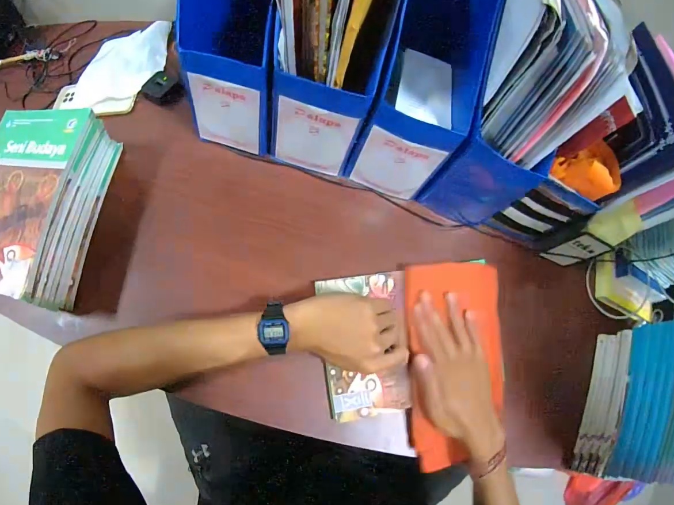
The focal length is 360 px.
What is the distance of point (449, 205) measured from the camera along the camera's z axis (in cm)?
48.6

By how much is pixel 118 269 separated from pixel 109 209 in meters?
0.089

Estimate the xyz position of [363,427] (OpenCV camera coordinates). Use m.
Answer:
(0.036, 0.213, 0.397)

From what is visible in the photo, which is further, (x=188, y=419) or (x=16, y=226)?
(x=188, y=419)

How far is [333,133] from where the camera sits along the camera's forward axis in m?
0.395

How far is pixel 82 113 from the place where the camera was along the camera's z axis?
13.25 inches

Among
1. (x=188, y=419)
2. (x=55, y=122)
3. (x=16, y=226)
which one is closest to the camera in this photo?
(x=16, y=226)

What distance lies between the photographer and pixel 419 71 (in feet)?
1.301

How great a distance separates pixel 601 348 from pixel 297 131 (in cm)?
62.4

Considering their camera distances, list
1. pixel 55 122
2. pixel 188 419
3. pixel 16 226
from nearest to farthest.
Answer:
pixel 16 226, pixel 55 122, pixel 188 419

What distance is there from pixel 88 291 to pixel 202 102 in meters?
0.284

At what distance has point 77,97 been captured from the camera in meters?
0.446

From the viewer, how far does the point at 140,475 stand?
0.819 metres

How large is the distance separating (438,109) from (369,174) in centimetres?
13.0

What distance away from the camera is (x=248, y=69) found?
1.046 ft

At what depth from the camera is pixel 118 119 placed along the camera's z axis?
17.98 inches

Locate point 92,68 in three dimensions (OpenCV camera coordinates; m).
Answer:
(-0.425, -0.346, 0.463)

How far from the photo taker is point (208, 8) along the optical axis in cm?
28.1

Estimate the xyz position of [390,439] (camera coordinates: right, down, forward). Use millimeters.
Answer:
(73, 235, 403)

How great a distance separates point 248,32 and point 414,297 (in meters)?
0.360

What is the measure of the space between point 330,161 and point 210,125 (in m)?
0.163

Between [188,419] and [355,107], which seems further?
[188,419]

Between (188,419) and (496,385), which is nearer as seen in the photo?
(496,385)
